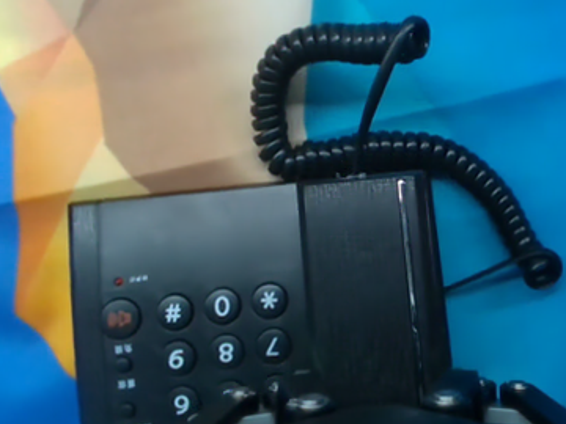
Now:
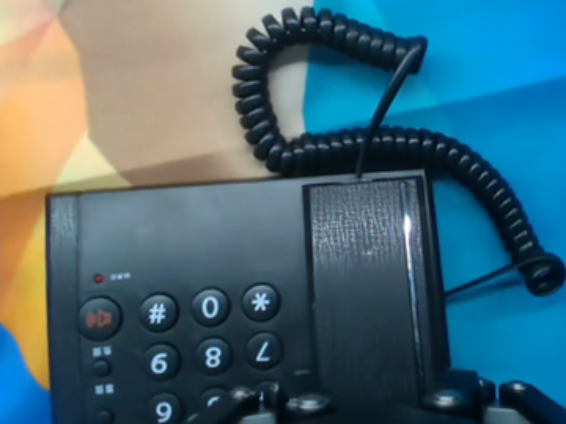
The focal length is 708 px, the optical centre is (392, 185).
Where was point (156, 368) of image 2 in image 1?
[173, 363]
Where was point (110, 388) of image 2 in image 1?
[132, 383]
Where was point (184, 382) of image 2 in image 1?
[200, 376]
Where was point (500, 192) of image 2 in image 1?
[497, 190]
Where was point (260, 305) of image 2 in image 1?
[268, 303]
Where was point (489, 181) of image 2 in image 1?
[486, 180]
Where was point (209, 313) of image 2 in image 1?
[222, 311]
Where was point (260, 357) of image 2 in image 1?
[269, 352]
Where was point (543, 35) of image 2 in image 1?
[536, 42]
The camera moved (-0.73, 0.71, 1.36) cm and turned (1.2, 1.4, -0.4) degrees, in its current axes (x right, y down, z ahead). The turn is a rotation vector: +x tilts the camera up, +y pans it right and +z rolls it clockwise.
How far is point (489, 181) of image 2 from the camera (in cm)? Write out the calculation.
Same point in image 1: (486, 180)
Lens distortion: small
Corrected for the turn = (486, 180) rotated by (-1.2, -1.4, 0.4) degrees = (468, 195)
Shift in x = 468 − 489 = -21 px
Pixels from centre = 468 − 392 = 76 px
Depth = (focal length × move right − pixels from centre × move ahead) / shift = (708 × (-0.73) − 76 × 1.36) / (-21) = (-516.84 − 103.36) / (-21) = -620.2 / (-21) = 29.5 cm
